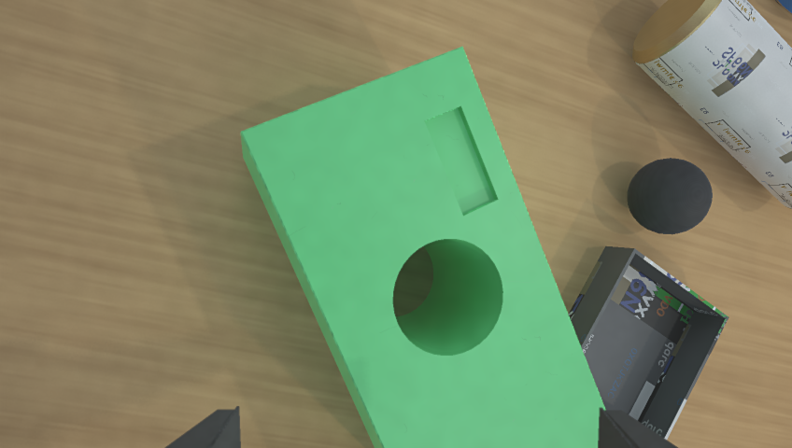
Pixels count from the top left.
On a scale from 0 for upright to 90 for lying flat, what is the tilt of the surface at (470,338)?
0 degrees

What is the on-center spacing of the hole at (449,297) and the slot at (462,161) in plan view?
1.9 inches

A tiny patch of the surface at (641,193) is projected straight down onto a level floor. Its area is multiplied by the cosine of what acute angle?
81 degrees

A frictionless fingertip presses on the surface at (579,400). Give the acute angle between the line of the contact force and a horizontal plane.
90 degrees

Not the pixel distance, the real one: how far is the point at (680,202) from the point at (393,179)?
6.3 inches

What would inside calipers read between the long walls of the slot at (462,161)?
0.6 inches

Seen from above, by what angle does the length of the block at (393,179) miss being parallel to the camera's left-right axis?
66 degrees

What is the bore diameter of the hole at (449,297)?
1.6 inches

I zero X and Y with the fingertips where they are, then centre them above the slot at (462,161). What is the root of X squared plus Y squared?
3.2 inches

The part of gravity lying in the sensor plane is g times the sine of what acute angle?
15 degrees

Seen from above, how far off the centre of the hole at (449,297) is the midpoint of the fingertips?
1.5 inches

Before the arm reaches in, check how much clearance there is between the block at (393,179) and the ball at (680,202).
3.4 inches

